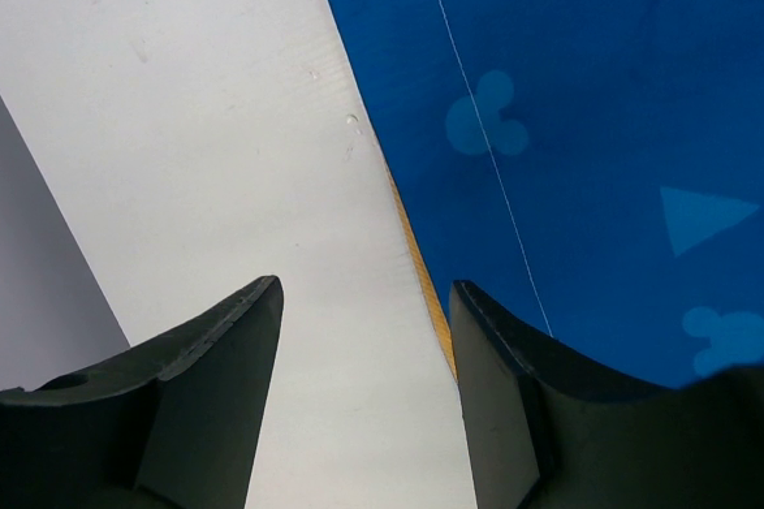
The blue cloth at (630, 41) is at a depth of 18.6 cm.
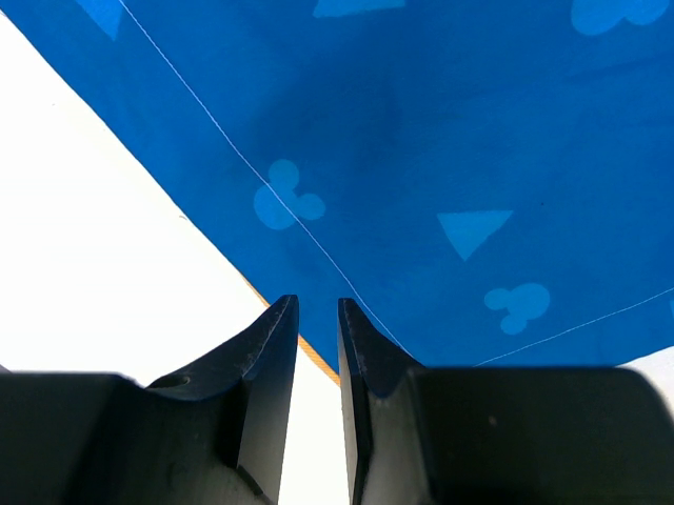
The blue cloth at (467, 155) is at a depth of 18.5 cm.
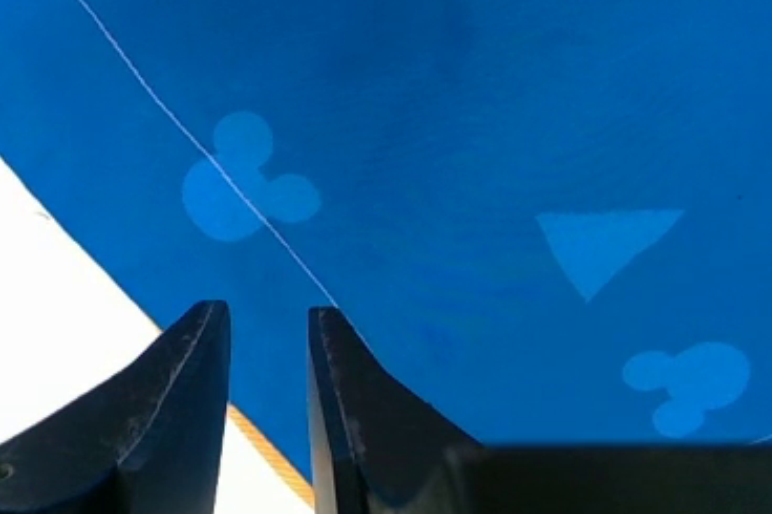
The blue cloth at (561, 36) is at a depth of 18.3 cm.
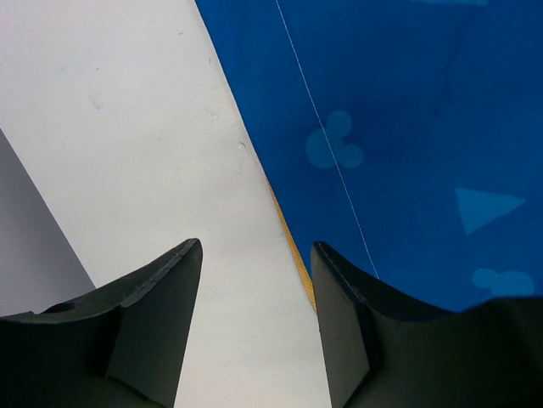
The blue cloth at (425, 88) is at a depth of 17.4 cm.
